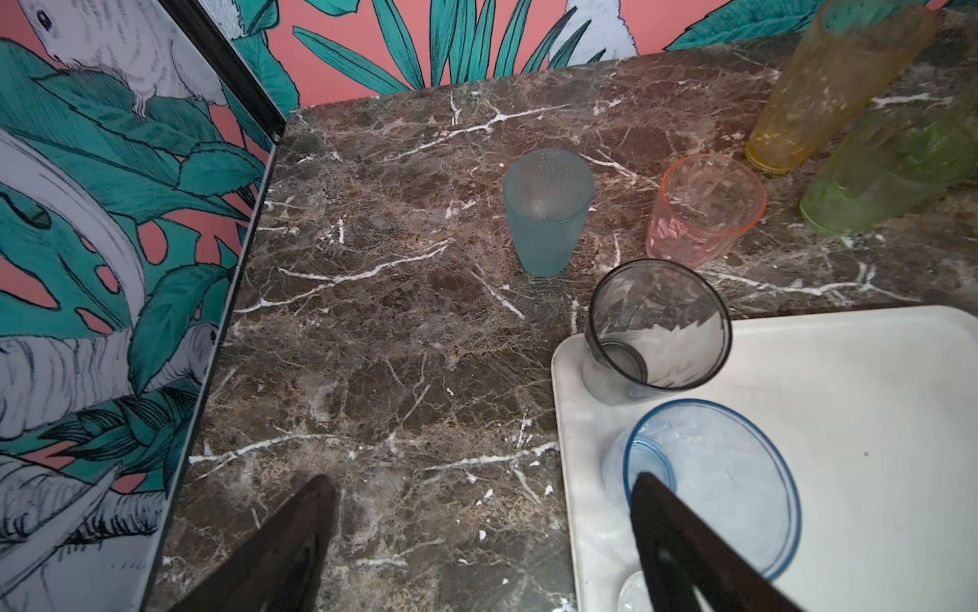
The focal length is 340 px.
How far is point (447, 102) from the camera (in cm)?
53.6
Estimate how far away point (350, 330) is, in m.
0.406
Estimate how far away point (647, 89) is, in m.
0.486
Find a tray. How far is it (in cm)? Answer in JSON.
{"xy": [857, 387], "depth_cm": 30.5}
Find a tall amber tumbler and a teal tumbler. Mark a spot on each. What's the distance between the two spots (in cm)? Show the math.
Tall amber tumbler: pixel (864, 39), depth ≈ 29.5 cm
Teal tumbler: pixel (548, 183), depth ≈ 30.7 cm
Gap across the image ≈ 29.3 cm
Depth gap = 30.7 − 29.5 = 1.2 cm
Total distance = √(gap across the image² + depth gap²) = √(29.3² + 1.2²) = 29.3 cm
